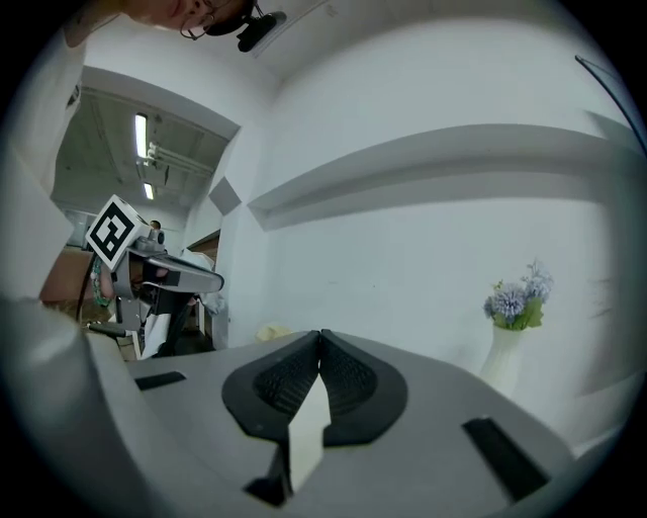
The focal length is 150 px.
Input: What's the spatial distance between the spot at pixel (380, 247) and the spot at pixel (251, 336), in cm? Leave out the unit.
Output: 99.6
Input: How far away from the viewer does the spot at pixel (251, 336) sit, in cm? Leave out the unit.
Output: 91.3
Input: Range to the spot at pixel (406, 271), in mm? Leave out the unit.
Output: 487
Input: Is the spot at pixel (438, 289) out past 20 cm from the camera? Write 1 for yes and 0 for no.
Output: 1
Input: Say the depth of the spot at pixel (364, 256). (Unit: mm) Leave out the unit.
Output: 588
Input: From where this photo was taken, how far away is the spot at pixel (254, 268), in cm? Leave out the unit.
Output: 96.1
